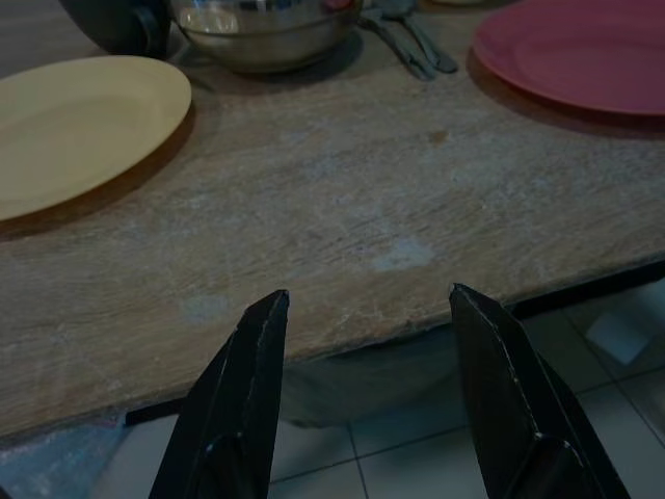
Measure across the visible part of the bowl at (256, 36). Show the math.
True size ≈ 12.8 cm
Opposite edges: (185, 36), (346, 36)
Size in pixels = 346 − 185 = 161 px
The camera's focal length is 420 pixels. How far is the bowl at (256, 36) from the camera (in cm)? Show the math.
Distance = focal length × true size / size in pixels = 420 × 12.8 / 161 = 33.4 cm
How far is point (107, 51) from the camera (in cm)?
40.1
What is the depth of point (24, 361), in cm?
18.2
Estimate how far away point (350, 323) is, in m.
0.179
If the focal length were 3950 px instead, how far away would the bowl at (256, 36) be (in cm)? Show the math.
Distance = focal length × true size / size in pixels = 3950 × 12.8 / 161 = 314.0 cm
